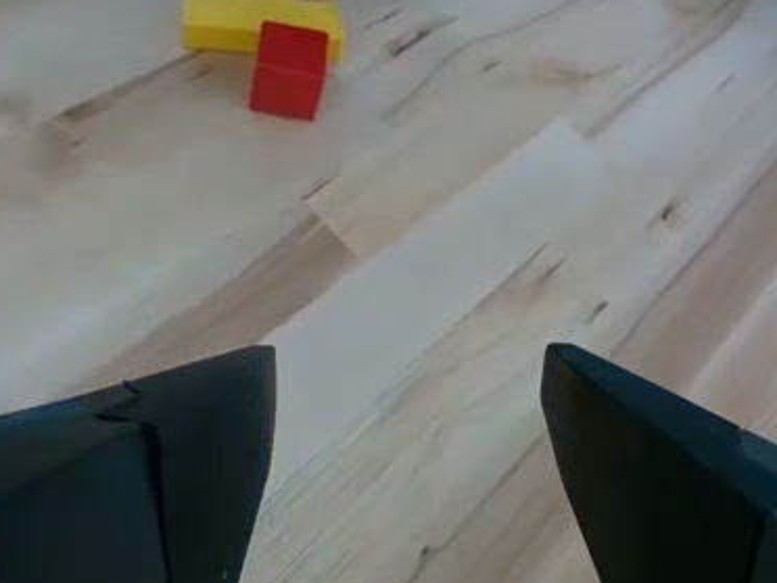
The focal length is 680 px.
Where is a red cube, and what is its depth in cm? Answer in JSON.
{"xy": [293, 47], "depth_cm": 29.7}
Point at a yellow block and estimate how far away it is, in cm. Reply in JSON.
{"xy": [224, 13], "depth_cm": 31.2}
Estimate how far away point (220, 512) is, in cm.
7.7
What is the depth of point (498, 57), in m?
0.37
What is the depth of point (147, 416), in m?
0.07
